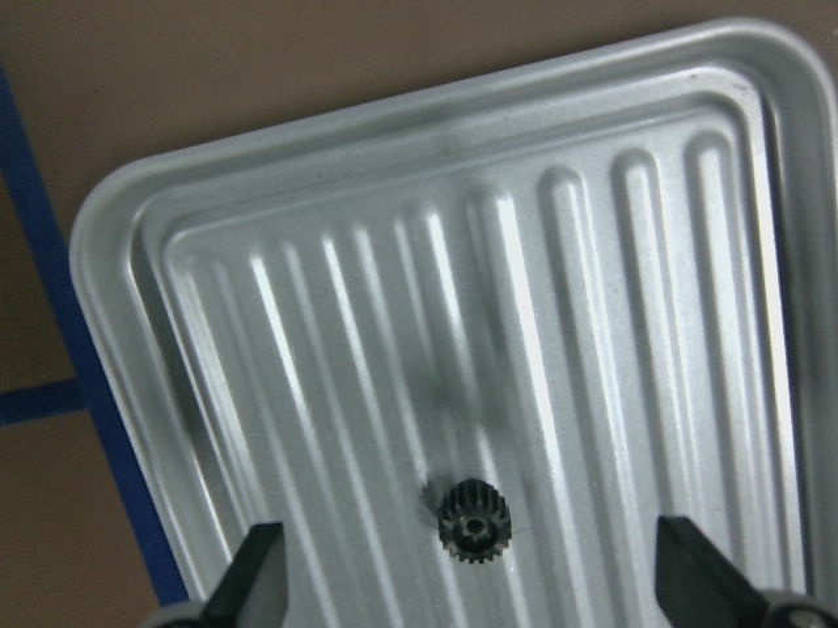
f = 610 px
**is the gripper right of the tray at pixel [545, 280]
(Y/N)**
N

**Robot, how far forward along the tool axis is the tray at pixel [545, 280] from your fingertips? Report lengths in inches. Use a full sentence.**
The fingertips would come level with the tray at pixel [545, 280] after a forward move of 0.8 in.

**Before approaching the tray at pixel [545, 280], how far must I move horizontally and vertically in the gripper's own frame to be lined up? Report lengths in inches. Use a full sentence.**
To center the tray at pixel [545, 280] on the tool axis, the gripper moves 0.9 in to the right and 2.6 in up.

